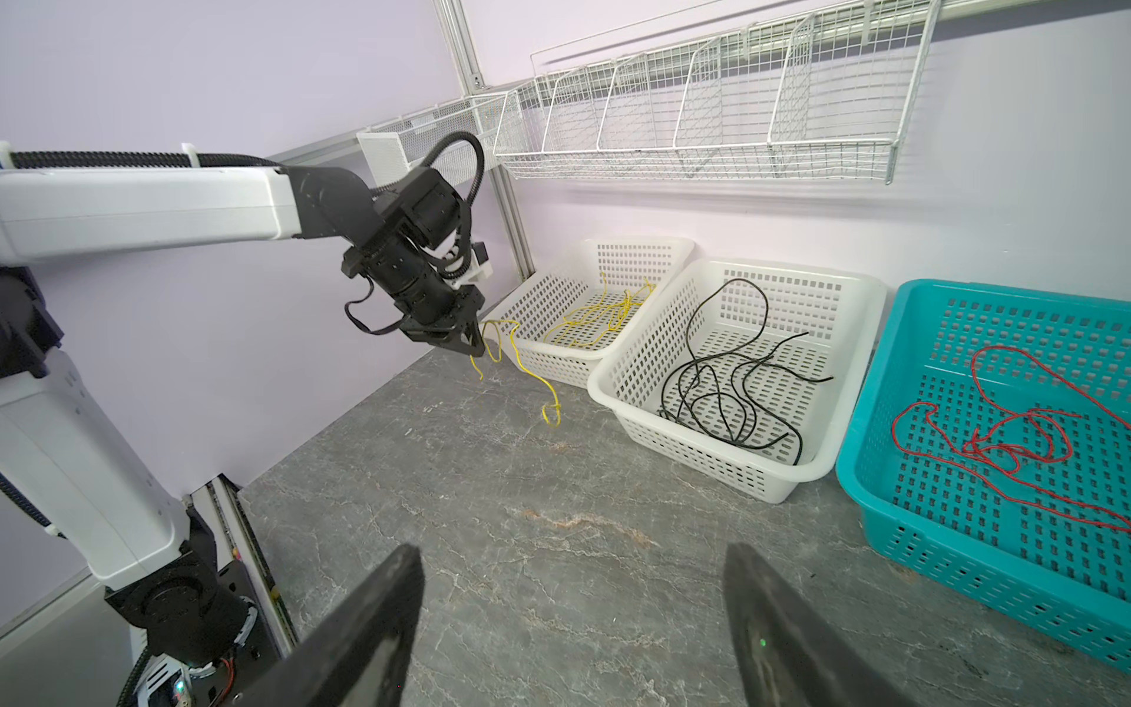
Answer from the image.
(1) If you stood in front of the camera facing into its lens, which hand would be on the side of the teal basket @ x=1027, y=575: right or left?
Solution: Left.
(2) Hit the teal basket @ x=1027, y=575 from its left side, as seen in the image: would it move toward the picture's middle?
Solution: No.
